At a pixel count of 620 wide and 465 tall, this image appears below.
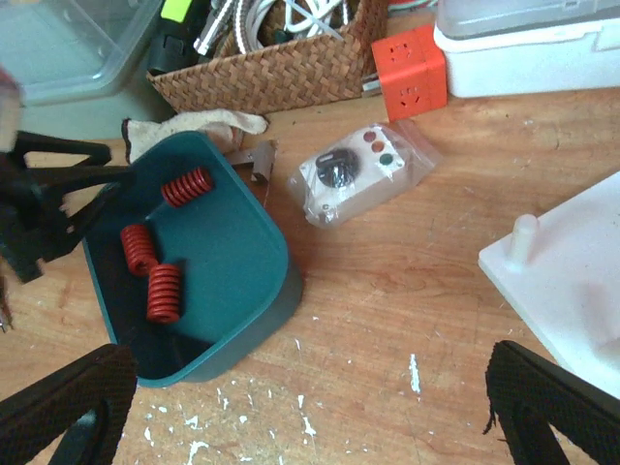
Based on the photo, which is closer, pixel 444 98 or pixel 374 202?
pixel 374 202

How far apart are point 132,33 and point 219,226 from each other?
0.255m

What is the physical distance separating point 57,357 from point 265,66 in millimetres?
383

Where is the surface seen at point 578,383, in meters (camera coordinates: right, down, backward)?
(0.050, 0.028, -0.069)

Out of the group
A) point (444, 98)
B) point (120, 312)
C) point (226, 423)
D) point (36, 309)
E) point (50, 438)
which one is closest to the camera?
point (50, 438)

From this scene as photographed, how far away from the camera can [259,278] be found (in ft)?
1.168

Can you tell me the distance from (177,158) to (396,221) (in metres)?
0.251

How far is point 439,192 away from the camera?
13.29 inches

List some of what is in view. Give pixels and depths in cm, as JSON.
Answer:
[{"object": "teal tray", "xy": [243, 252], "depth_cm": 37.7}, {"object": "upright peg", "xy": [523, 238], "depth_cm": 23.2}, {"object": "orange cube", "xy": [409, 73], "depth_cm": 34.0}, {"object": "bagged white switch box", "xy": [354, 174], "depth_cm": 32.6}]

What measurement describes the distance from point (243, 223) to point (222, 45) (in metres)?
0.204

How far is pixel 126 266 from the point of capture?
39.4 centimetres

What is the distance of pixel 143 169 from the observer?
411 mm

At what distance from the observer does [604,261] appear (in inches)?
10.00

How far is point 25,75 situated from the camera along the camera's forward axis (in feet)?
1.474

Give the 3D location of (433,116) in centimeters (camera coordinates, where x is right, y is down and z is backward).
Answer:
(12.8, -11.5, -37.8)

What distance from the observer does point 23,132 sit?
0.264 m

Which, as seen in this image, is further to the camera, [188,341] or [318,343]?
[188,341]

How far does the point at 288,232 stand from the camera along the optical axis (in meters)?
0.374
